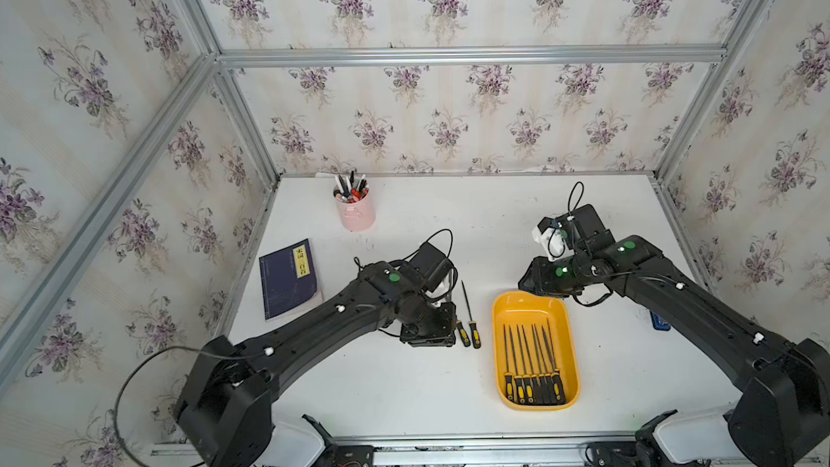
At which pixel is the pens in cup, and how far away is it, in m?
(349, 190), 1.063 m
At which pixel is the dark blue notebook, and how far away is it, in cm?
(287, 273), 100.2 cm
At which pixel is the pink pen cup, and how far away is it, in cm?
(359, 215), 103.8 cm
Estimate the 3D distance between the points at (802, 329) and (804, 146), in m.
0.356
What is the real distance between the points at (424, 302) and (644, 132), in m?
0.854
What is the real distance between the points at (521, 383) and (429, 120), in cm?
70.4
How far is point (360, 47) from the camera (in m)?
0.972
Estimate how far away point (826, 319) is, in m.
0.753
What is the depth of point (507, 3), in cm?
91.2
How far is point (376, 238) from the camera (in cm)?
109.2
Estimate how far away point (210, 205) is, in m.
0.968
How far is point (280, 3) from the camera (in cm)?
88.9
